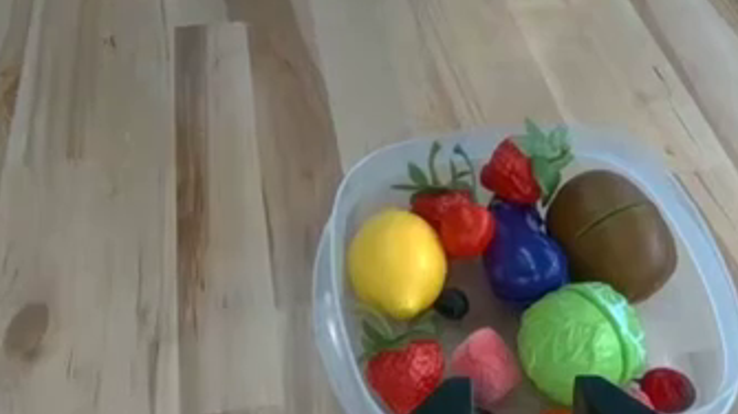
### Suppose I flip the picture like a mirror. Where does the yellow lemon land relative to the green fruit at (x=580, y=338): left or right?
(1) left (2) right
(2) right

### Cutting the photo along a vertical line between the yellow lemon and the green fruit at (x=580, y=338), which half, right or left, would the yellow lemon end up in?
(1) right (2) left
(2) left

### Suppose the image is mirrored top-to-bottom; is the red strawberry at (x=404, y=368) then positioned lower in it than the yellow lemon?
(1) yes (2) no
(2) no

